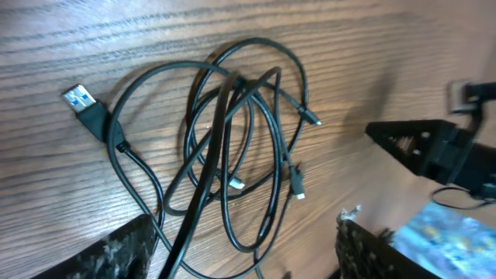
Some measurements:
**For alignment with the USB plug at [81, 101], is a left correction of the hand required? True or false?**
True.

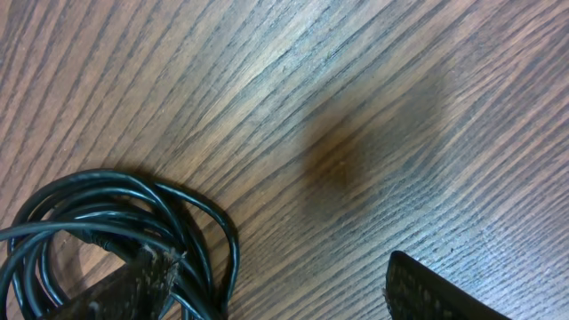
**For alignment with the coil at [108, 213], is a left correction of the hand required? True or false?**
True.

